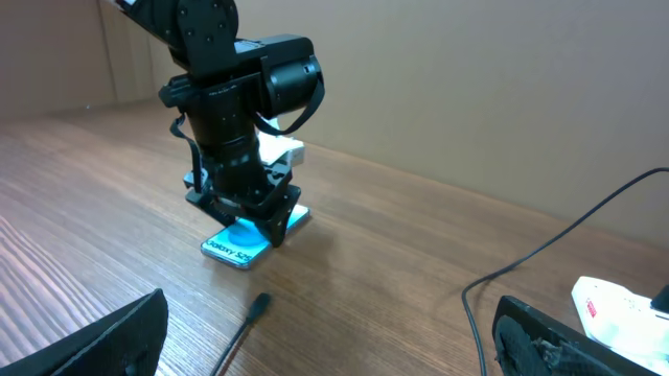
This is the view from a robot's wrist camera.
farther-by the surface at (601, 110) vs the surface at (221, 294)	131mm
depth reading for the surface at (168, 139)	699mm
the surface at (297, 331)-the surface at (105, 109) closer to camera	the surface at (297, 331)
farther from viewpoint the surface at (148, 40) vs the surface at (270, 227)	the surface at (148, 40)
